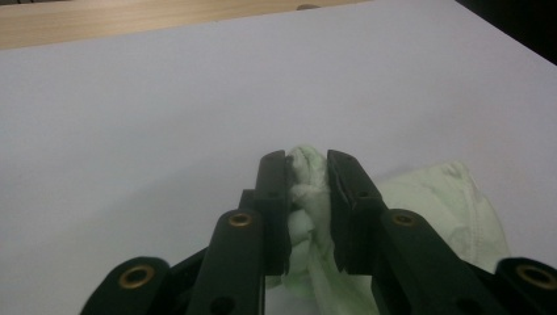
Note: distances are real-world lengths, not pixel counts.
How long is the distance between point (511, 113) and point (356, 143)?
0.199 meters

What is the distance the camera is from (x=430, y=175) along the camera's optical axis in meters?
0.195

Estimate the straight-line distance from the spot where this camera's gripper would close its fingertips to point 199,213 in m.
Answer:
0.080

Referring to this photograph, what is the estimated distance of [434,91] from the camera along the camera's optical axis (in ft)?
0.944

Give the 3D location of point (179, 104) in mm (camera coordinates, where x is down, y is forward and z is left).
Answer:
(-39, 209, 73)

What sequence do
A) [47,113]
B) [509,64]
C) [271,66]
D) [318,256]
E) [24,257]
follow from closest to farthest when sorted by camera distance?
[318,256] → [24,257] → [47,113] → [271,66] → [509,64]

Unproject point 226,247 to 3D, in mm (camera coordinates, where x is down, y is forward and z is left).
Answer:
(19, 61, 11)

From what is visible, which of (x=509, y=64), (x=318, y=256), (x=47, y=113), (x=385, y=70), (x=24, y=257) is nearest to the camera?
(x=318, y=256)

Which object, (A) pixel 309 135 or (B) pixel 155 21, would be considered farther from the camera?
(B) pixel 155 21

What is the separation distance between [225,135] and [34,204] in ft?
0.367

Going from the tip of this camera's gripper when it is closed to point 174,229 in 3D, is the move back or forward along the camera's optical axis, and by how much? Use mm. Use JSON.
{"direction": "forward", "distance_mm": 43}

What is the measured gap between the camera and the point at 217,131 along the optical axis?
0.201 meters

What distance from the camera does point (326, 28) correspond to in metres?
0.319

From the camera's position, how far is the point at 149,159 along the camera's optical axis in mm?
178

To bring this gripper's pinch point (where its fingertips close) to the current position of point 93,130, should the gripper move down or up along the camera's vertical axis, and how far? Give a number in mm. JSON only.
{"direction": "up", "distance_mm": 25}

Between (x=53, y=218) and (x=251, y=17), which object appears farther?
(x=251, y=17)

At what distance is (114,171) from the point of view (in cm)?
16.9

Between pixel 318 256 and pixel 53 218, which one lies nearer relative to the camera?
pixel 318 256

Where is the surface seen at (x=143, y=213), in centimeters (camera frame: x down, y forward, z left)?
(3.1, 15.8, 7.5)

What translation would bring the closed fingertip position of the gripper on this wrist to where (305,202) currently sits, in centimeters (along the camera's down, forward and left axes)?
(0.7, -2.2, 0.1)

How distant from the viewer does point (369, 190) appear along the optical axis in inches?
3.13

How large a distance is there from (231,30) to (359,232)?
0.843ft

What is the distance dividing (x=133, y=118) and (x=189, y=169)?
57 millimetres

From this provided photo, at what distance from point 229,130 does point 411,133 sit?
0.153 m

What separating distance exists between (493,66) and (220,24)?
1.082 ft

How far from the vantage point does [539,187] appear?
236mm

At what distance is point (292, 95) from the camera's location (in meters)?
0.240
